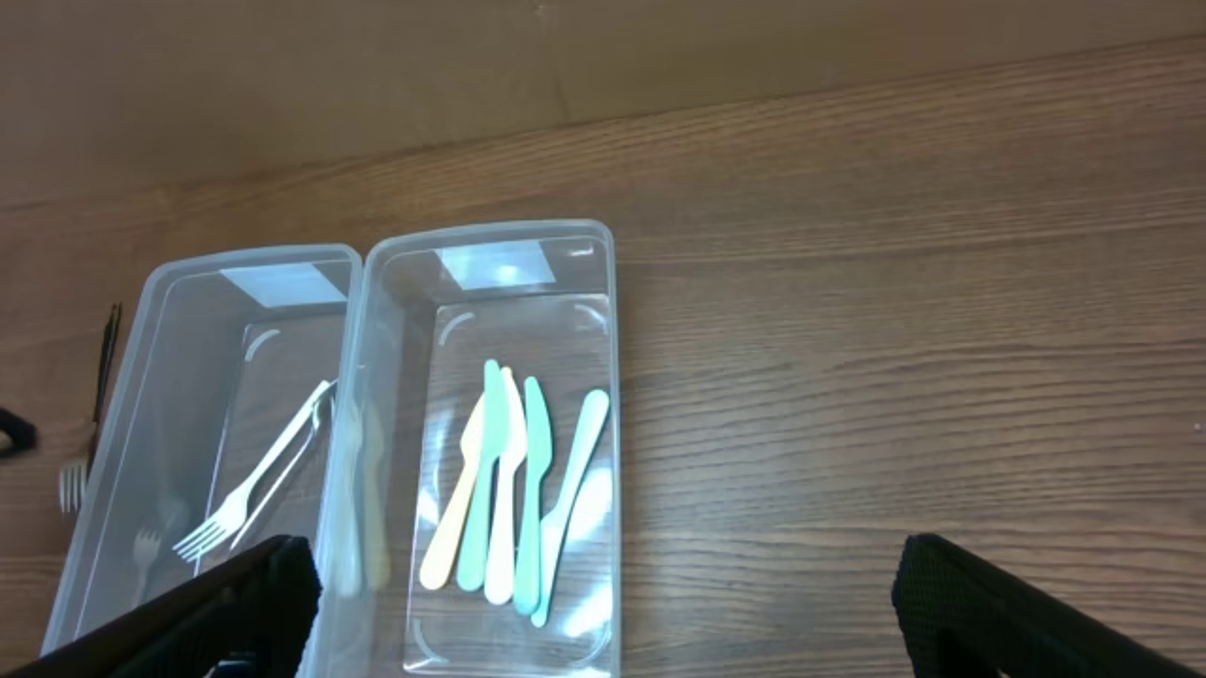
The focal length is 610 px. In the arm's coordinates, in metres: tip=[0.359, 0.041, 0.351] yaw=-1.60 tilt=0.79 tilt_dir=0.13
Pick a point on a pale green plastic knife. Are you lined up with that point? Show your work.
Pale green plastic knife: at (472, 565)
Where the gripper would land if lowered straight down: (680, 562)
Error right in the picture ~ -0.152 m
Error up in the picture ~ -0.003 m
Picture right, in the arm's axes = (cos(yaw), sin(yaw)) = (cos(-1.60), sin(-1.60)) = (-0.029, -1.000)
Picture up, in the arm's axes = (-sin(yaw), cos(yaw)) = (1.000, -0.029)
Move = error right * picture right + error up * picture up = -0.152 * (-0.029, -1.000) + (-0.003) * (1.000, -0.029) = (0.001, 0.152) m
Goal = tip + move = (0.359, 0.041) + (0.001, 0.152) = (0.360, 0.193) m
Length of the move = sqrt(0.001**2 + 0.152**2) = 0.152 m
Lined up (within 0.02 m)? 0.152 >= 0.02, so no
